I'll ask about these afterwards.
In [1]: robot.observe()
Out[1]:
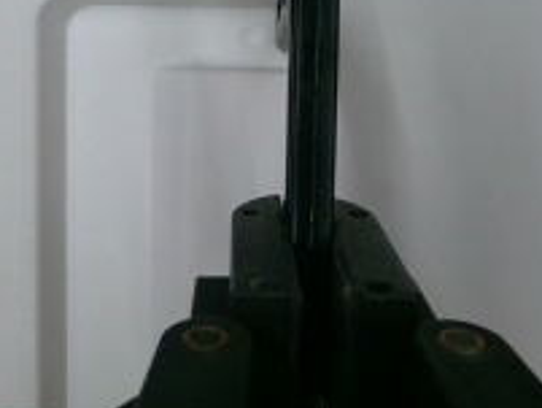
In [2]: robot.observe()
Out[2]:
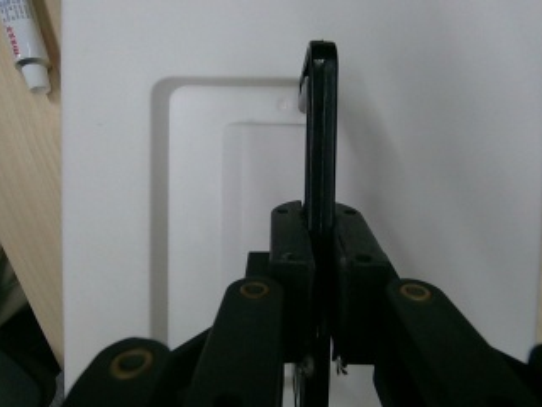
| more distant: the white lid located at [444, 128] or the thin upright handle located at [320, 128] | The white lid |
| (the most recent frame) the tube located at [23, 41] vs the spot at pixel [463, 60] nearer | The spot at pixel [463, 60] |
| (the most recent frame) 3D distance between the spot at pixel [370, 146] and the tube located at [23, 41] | 0.24 m |
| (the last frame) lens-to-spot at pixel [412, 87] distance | 0.17 m |
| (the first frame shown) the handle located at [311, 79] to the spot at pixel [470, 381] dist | 0.05 m |
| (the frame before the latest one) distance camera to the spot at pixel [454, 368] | 0.07 m |
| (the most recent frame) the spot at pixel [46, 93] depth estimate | 0.27 m |
